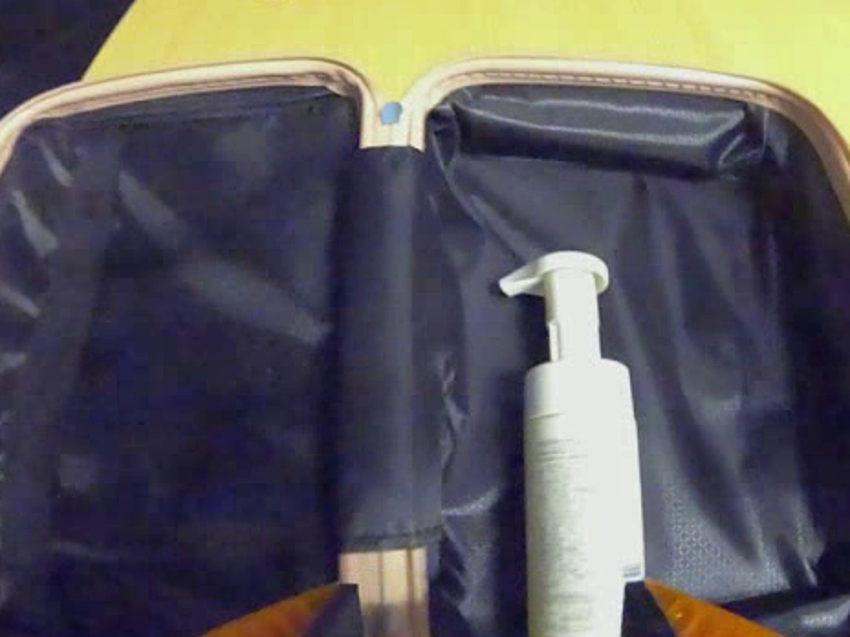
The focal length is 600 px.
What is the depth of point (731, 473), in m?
0.261
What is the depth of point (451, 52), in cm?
37.9
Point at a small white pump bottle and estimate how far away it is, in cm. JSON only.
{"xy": [585, 517], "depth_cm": 21.7}
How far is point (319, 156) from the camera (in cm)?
25.0
